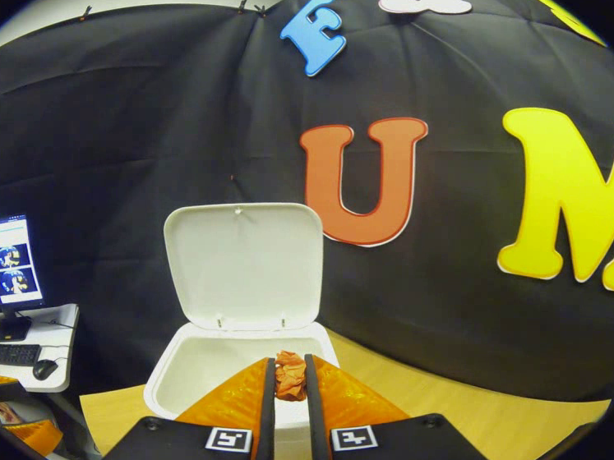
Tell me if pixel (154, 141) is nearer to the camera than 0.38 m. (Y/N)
N.
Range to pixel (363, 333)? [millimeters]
About 595 mm.
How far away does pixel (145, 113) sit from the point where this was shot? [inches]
About 28.2 in.
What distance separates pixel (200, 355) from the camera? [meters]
About 0.340 m.
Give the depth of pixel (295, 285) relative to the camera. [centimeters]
About 35.0 cm.
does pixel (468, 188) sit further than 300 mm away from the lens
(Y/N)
Y.
